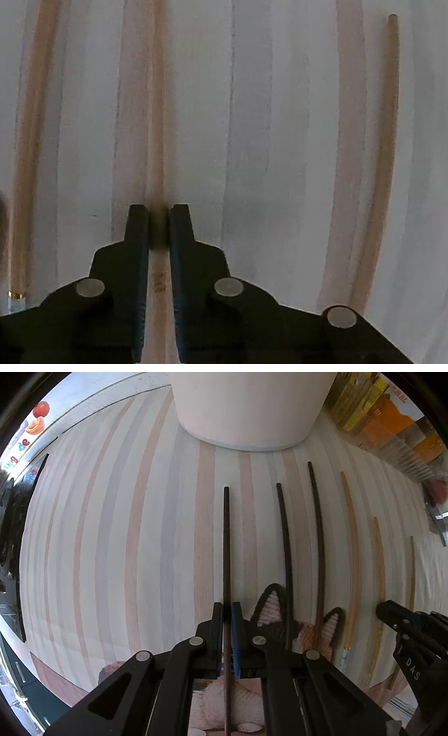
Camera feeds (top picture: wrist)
Input: Is the striped mat at pixel (277, 16) further back in the scene than the surface at (120, 340)? Answer yes or no.
Output: Yes
Input: What's farther from the viewpoint: the surface at (407, 347) or the surface at (251, 175)?
Output: The surface at (407, 347)
Input: is the surface at (421, 103) further away than 20cm from cam
Answer yes or no.
Output: No
Input: From the camera's point of view, is the surface at (80, 359) or the surface at (322, 267) farther away?
Output: The surface at (322, 267)
Input: Camera distance of the surface at (80, 348)? Roughly is fine.
Output: Approximately 7cm
Input: For the log: distance between the surface at (251, 175) and the striped mat at pixel (277, 16)? Roughly is fine.
Output: Approximately 5cm
Input: Distance of the surface at (322, 267) relative to the surface at (421, 103)? Roughly is fine.
Output: Approximately 7cm
